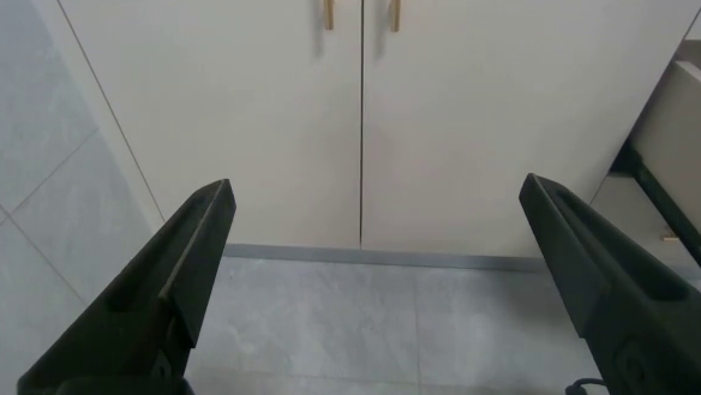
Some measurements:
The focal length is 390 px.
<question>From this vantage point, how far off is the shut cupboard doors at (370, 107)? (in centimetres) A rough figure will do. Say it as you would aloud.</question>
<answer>Fifty-nine centimetres</answer>
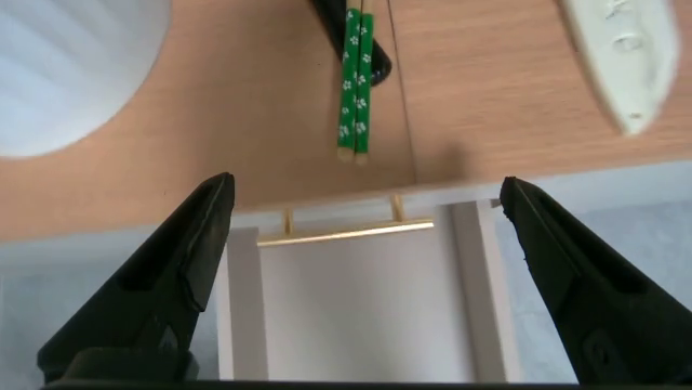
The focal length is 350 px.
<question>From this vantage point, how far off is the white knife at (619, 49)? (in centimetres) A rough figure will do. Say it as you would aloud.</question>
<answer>Eighteen centimetres</answer>
